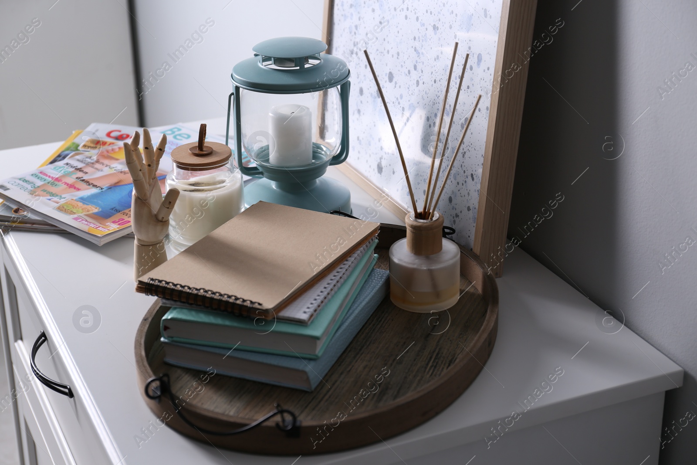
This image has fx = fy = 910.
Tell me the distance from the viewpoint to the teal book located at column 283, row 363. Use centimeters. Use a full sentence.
In camera coordinates, the teal book located at column 283, row 363 has a depth of 82.3 centimetres.
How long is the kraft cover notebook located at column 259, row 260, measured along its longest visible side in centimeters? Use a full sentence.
From one end to the other, the kraft cover notebook located at column 259, row 260 is roughly 24.2 centimetres.
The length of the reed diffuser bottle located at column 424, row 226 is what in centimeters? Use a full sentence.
The true length of the reed diffuser bottle located at column 424, row 226, not its pixel size, is 27.4 centimetres.
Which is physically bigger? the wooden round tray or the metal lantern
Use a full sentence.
In the comparison of the wooden round tray and the metal lantern, the larger is the wooden round tray.
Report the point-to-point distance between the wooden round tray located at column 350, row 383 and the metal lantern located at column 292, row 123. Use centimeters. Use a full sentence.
The actual distance between the wooden round tray located at column 350, row 383 and the metal lantern located at column 292, row 123 is close to 34.6 centimetres.
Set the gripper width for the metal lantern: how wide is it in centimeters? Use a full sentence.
The breadth of the metal lantern is about 14.2 centimetres.
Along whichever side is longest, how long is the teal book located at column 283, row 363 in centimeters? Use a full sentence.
Based on the photo, the length of the teal book located at column 283, row 363 is estimated at 21.3 centimetres.
